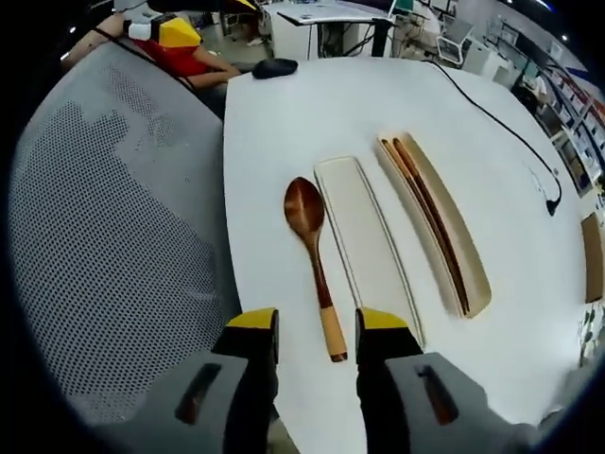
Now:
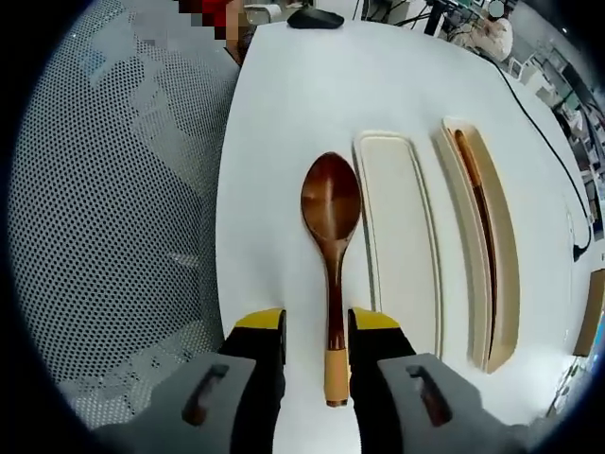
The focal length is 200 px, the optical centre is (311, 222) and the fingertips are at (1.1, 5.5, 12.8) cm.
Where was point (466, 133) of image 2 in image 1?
[402, 139]
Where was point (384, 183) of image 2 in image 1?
[339, 192]
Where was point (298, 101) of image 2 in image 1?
[271, 144]
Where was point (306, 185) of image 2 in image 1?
[286, 202]
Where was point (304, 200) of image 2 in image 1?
[287, 211]
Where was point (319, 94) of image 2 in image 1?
[285, 135]
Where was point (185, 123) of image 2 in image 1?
[181, 170]
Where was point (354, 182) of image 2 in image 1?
[317, 194]
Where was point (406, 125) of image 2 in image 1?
[353, 144]
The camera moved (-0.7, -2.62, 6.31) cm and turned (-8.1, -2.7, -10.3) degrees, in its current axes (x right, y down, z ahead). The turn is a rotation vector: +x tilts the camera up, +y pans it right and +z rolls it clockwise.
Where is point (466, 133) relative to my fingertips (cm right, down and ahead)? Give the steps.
Same point in image 1: (402, 139)
Lens distortion: too large to triangulate
Depth ≈ 14.2 cm
Right of the camera ≈ 15.7 cm
Down from the camera ≈ -9.0 cm
Offset = (right, down, depth) - fingertips = (15.7, -9.0, 14.2) - (1.1, 5.5, 12.8) = (14.6, -14.5, 1.4) cm
Between the fingers? no
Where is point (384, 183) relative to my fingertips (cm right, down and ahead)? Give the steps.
Same point in image 1: (339, 192)
Lens distortion: too large to triangulate
Depth ≈ 14.4 cm
Right of the camera ≈ 5.5 cm
Down from the camera ≈ -2.9 cm
Offset = (right, down, depth) - fingertips = (5.5, -2.9, 14.4) - (1.1, 5.5, 12.8) = (4.4, -8.4, 1.6) cm
Between the fingers? no
